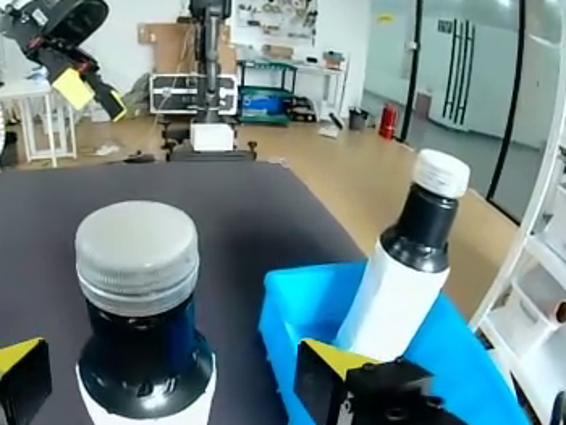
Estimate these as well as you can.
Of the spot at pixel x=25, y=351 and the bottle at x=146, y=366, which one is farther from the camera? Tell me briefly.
The bottle at x=146, y=366.
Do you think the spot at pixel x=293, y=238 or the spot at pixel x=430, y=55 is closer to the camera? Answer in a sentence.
That would be the spot at pixel x=293, y=238.
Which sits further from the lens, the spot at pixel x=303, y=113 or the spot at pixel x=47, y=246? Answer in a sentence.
The spot at pixel x=303, y=113, it's more distant.
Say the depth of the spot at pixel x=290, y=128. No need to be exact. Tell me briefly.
Somewhere near 155 in.
